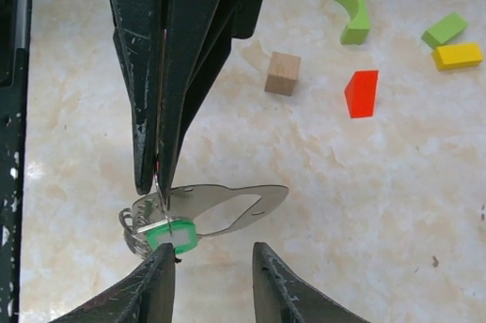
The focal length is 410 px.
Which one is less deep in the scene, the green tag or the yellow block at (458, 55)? The green tag
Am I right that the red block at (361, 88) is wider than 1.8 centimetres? Yes
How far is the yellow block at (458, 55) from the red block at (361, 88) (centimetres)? 13.7 centimetres
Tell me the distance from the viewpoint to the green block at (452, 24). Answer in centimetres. 46.9 centimetres
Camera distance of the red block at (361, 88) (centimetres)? 41.9 centimetres
